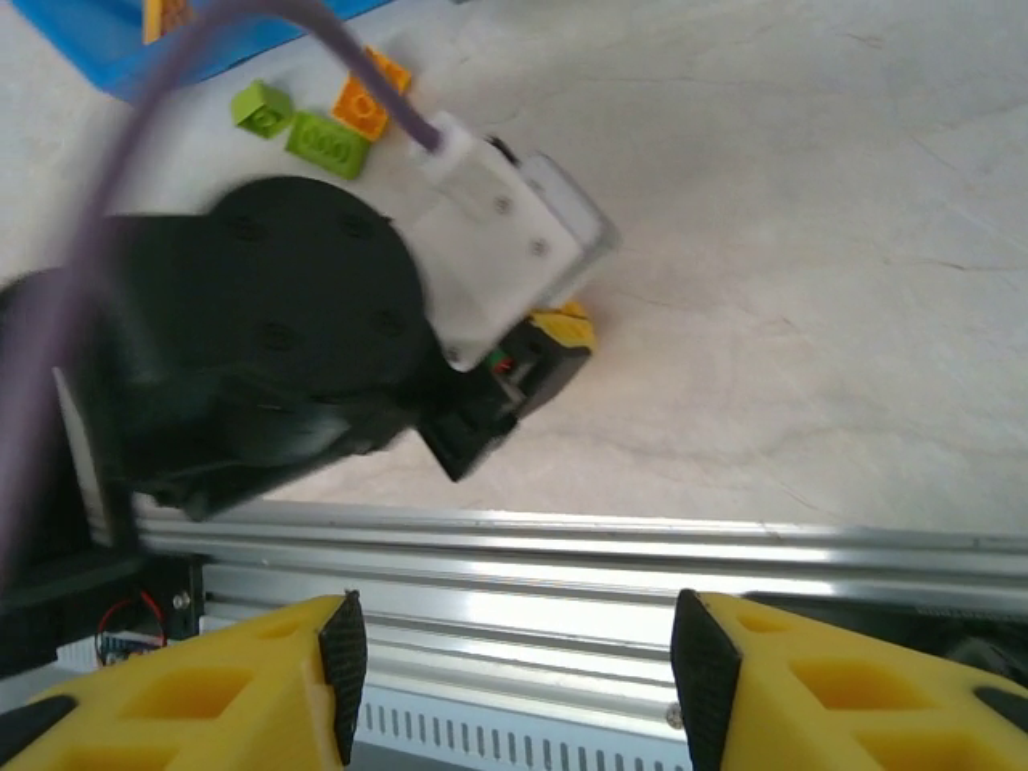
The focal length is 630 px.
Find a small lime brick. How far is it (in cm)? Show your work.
Location: (262, 108)
Endpoints: (251, 130), (271, 88)
Apparent size = √((271 − 251)² + (130 − 88)²) = 47 px
Actual size ≈ 3.4 cm
Distance = focal length × actual size / apparent size = 630 × 3.4 / 47 = 45.6 cm
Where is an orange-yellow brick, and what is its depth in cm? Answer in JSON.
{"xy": [355, 108], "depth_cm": 39.4}
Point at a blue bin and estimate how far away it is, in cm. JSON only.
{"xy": [98, 32], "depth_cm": 47.1}
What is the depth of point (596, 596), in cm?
35.0
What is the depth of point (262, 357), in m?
0.131
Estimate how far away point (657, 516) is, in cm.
33.4
